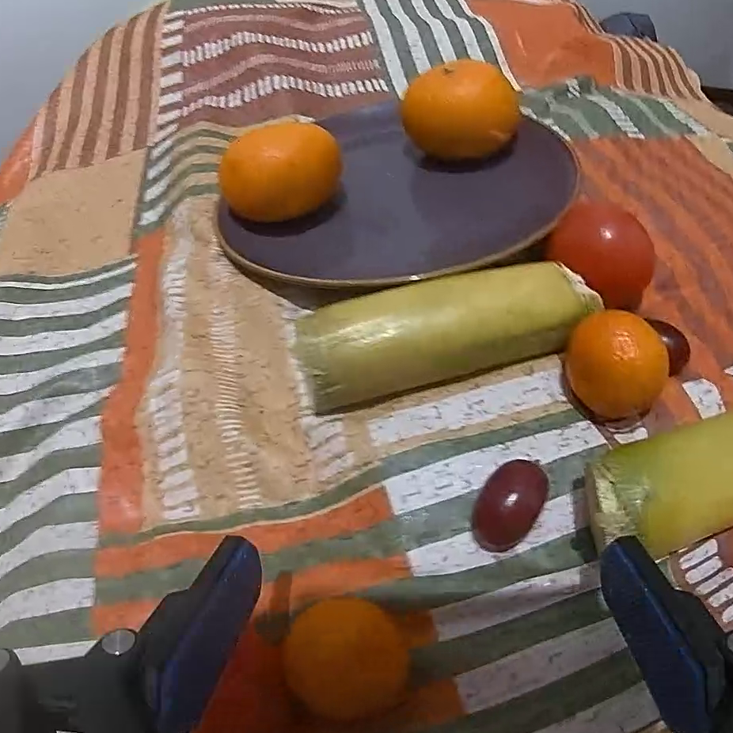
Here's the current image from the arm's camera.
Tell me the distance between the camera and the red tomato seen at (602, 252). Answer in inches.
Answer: 6.9 inches.
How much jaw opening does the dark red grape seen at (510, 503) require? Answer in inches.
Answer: 0.8 inches.
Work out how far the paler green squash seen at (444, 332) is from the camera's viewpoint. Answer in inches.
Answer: 6.4 inches.
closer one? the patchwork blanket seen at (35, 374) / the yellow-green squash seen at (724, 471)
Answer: The yellow-green squash.
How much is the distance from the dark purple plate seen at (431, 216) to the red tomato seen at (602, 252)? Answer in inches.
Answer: 3.5 inches.
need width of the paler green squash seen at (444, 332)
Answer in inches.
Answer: 1.5 inches.
